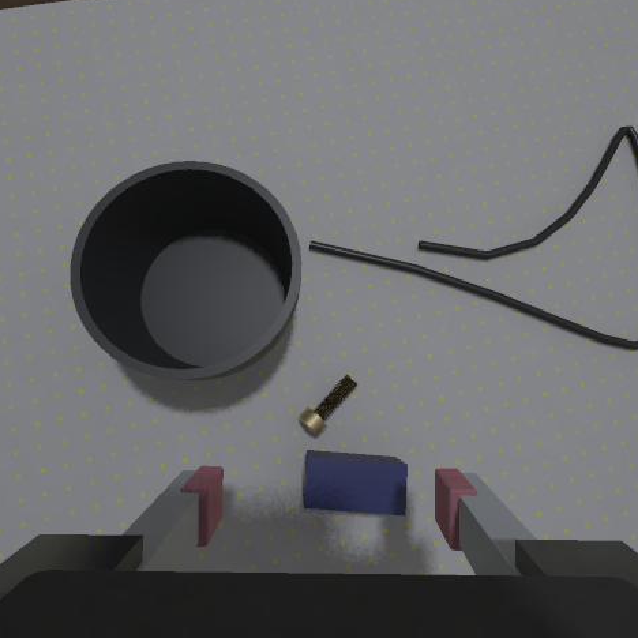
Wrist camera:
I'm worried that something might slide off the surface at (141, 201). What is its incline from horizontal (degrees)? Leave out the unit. 89
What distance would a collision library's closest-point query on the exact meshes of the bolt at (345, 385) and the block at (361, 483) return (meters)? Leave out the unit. 0.007
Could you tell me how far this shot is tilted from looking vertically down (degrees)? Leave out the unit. 11
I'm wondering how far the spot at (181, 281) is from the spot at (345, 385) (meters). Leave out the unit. 0.091
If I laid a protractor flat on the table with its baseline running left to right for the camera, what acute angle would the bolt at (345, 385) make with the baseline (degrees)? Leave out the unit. 46
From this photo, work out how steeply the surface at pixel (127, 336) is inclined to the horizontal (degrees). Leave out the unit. 86
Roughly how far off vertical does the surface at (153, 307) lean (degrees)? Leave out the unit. 90
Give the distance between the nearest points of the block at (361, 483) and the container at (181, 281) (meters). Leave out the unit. 0.043
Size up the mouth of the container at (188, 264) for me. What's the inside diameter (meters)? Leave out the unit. 0.075
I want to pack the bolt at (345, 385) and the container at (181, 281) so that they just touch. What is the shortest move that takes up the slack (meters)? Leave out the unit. 0.030
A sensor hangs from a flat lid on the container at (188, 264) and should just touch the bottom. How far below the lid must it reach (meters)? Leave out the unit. 0.050
